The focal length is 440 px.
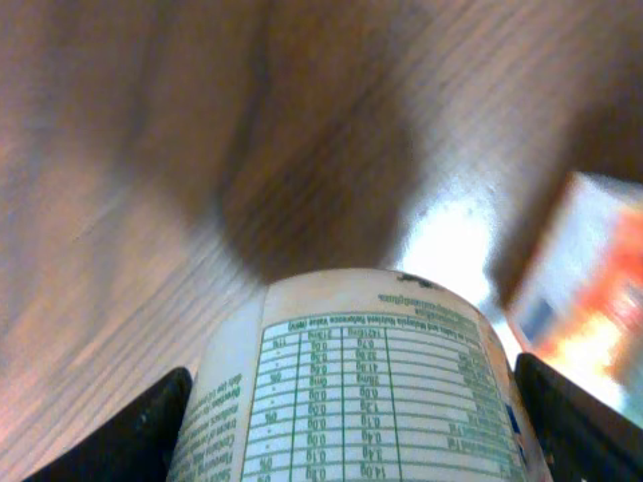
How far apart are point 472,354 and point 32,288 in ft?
0.410

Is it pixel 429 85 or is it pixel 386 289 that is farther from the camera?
pixel 429 85

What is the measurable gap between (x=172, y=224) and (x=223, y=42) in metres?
0.050

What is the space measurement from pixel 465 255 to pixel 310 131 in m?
0.060

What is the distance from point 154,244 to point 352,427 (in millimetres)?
87

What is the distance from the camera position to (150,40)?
101mm

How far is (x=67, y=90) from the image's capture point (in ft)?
0.347

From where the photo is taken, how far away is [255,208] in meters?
0.122

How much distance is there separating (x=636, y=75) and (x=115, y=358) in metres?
0.174

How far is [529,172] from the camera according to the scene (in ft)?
0.388

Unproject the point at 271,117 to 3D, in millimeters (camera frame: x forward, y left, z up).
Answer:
(110, 12, 31)

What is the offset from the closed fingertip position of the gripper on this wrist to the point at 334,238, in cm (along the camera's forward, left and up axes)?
(3.2, 0.2, 3.5)

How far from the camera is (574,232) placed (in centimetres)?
11.2

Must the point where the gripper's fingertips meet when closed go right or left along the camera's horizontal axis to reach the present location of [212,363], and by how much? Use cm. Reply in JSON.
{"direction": "left", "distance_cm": 2.6}

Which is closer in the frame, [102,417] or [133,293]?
[133,293]

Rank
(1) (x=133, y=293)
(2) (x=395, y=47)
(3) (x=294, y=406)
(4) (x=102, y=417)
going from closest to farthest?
(3) (x=294, y=406)
(2) (x=395, y=47)
(1) (x=133, y=293)
(4) (x=102, y=417)

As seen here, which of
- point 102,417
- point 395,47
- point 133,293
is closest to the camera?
point 395,47

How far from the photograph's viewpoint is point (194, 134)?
112mm

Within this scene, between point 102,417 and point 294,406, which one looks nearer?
point 294,406

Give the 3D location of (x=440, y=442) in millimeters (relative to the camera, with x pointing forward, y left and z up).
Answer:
(60, -17, -28)

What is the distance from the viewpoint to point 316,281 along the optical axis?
8.4cm

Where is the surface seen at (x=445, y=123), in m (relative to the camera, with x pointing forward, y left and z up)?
(0.112, -0.033, 0.031)

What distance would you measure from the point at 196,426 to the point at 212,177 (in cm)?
6.6

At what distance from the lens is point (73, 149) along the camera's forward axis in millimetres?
112

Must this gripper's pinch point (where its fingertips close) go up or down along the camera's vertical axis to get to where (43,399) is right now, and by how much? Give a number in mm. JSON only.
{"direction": "down", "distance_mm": 20}

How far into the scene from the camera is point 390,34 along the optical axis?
0.101 m

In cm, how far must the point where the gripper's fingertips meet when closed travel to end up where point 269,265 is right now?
4.9
